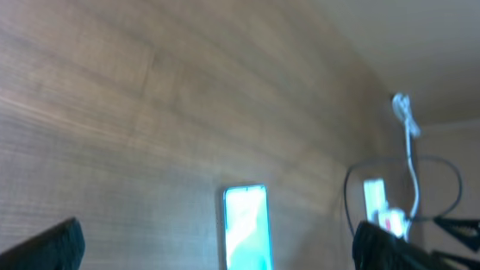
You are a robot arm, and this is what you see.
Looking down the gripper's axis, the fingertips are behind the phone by 6.0 in.
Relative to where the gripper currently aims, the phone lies 1.1 in right and 7.1 in down.
